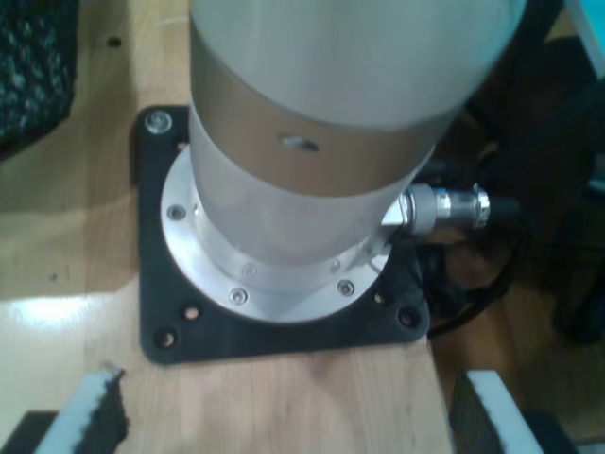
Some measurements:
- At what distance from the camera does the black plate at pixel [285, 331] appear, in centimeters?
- The black plate at pixel [285, 331] sits 28.5 cm from the camera.
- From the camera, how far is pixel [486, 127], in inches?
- Seen from the camera, pixel [486, 127] lies at a depth of 50.7 in.
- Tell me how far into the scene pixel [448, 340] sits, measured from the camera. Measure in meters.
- The distance from the camera to pixel [448, 340] is 1.067 m.
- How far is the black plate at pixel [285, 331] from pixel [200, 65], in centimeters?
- As the crow flies, the black plate at pixel [285, 331] to pixel [200, 65] is 15.5 cm.
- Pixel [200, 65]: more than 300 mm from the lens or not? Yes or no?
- No
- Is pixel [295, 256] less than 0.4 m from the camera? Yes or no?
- Yes
